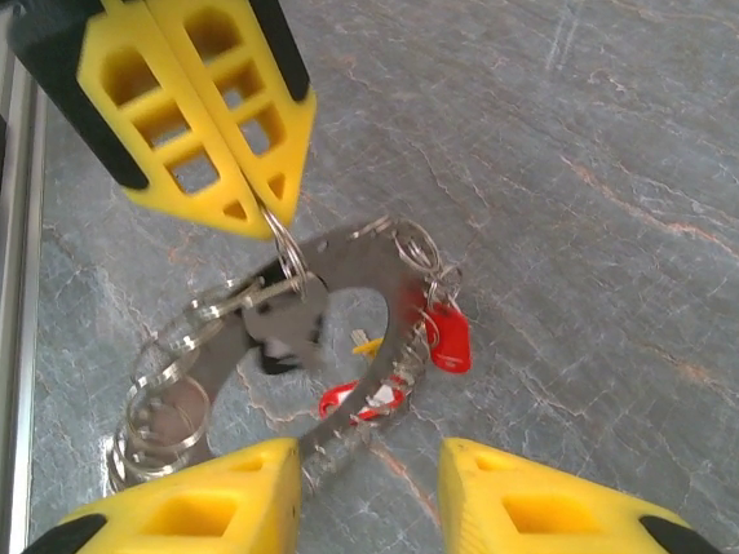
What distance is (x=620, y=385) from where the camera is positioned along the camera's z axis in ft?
0.929

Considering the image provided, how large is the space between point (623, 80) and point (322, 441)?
0.411 m

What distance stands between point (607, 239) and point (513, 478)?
310mm

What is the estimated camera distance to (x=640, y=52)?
0.478 meters

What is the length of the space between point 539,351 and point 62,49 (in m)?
0.270

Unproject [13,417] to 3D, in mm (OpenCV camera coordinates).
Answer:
(-198, 78, 279)

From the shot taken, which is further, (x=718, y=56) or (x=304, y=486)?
(x=718, y=56)

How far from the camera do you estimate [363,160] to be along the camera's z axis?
39.3 cm

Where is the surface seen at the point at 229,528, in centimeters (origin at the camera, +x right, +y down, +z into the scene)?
(-1.7, 3.1, 6.3)

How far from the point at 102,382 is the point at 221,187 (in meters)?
0.220

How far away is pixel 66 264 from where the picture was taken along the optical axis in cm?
33.9

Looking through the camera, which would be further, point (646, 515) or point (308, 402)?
point (308, 402)

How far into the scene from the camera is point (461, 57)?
1.563 ft

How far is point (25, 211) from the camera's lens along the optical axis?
1.208 feet

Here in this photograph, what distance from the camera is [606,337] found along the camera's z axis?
0.301 meters

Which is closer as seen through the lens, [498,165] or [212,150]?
[212,150]

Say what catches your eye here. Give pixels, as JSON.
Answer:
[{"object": "pale yellow tag", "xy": [364, 349]}, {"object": "small ring", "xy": [284, 242]}, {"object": "keyring", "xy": [390, 289]}]

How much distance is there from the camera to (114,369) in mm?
293
